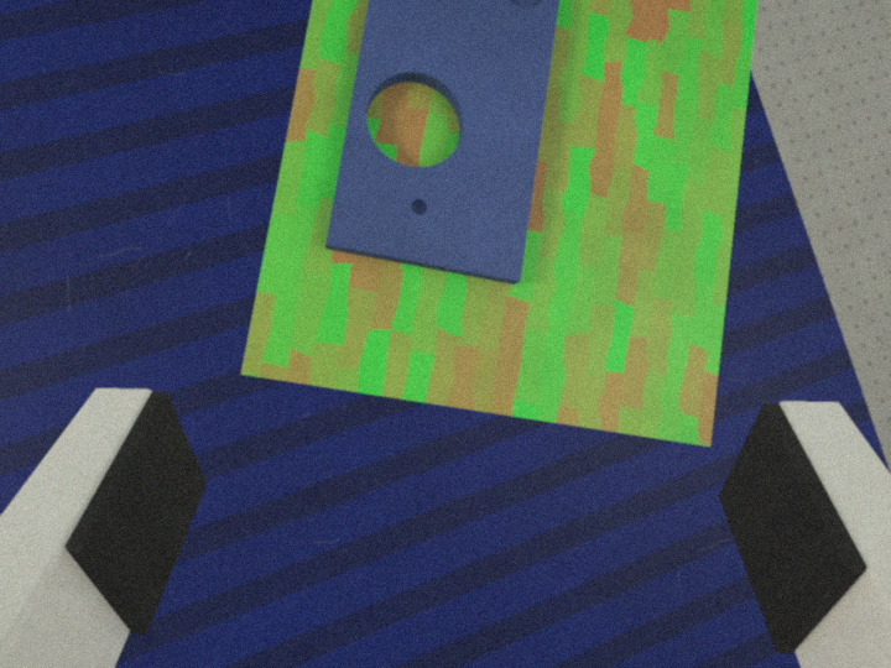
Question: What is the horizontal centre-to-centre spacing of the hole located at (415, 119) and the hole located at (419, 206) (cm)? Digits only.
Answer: 4.2

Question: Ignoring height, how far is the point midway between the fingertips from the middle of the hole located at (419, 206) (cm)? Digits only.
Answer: 9.3

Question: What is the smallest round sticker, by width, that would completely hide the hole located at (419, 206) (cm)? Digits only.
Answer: 0.7

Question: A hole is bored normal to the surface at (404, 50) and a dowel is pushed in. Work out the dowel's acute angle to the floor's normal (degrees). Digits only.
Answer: 0

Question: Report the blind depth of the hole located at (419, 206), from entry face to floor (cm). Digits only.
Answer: 0.3

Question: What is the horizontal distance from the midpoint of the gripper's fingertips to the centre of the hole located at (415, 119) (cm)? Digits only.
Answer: 13.5

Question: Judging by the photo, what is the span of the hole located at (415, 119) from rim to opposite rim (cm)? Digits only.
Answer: 4.6

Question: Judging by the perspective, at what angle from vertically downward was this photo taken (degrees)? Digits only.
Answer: 12

